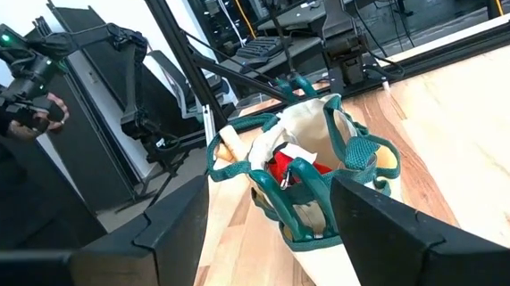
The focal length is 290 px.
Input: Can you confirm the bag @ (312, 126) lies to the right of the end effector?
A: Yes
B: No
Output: A
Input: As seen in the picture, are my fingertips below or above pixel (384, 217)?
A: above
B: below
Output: A
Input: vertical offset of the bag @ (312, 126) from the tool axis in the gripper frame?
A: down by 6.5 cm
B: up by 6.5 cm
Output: A
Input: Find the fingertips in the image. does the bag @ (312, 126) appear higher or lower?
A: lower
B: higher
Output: B
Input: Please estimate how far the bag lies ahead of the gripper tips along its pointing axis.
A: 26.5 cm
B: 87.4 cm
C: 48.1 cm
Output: A
